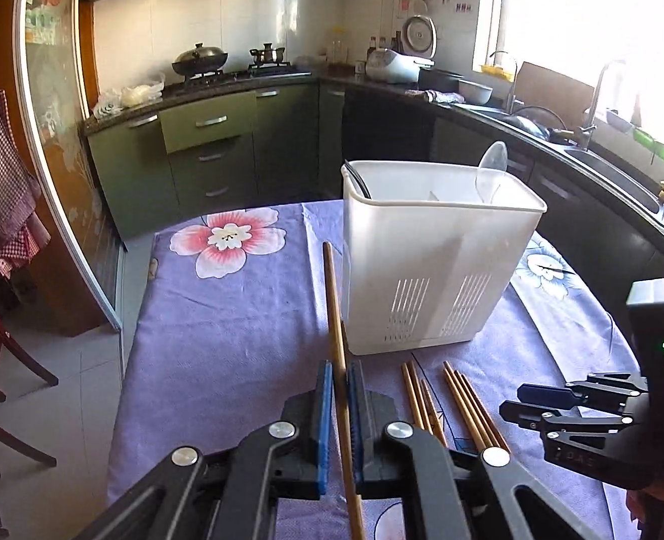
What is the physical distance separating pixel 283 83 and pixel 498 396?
5.405 feet

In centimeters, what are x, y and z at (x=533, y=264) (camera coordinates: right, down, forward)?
(29.0, -1.3, 37.9)

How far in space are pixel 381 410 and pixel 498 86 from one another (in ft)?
5.233

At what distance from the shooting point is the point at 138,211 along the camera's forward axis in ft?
4.720

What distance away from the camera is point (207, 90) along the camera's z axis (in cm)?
124.0

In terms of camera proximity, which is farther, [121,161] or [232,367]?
[121,161]

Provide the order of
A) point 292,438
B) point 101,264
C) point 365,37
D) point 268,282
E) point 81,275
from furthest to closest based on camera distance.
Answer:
point 365,37, point 101,264, point 81,275, point 268,282, point 292,438

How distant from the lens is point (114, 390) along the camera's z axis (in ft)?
2.949

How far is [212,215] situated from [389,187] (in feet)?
1.065

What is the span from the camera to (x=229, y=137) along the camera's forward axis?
1446 mm

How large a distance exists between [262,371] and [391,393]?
0.113m

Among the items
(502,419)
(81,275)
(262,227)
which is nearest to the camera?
(502,419)

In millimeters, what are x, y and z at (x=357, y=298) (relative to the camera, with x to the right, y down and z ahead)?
(18, 20, 217)

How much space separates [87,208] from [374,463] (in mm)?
1524

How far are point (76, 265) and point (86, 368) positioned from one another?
0.448 metres

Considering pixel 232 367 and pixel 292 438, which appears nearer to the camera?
pixel 292 438

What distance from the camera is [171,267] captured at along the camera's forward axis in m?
0.357

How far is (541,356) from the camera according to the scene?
10.32 inches

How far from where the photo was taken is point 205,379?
0.800 ft

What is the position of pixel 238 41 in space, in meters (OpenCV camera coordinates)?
(-0.609, -1.507, 1.549)

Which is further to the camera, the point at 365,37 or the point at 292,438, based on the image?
the point at 365,37

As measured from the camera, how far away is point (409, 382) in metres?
0.245

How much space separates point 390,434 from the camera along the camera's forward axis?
0.072 m
